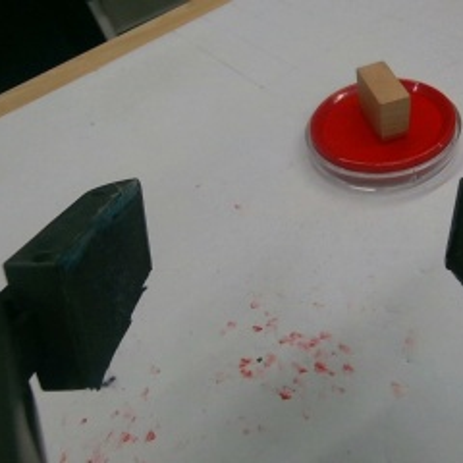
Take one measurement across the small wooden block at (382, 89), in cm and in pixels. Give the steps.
Real size ≈ 3.9 cm
Opposite edges: (376, 64), (394, 136)
Size in the image = sqrt((394 - 376)^2 + (136 - 64)^2) = 74 px
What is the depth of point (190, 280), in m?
0.20
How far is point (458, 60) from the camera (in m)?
0.27
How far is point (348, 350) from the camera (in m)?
0.16
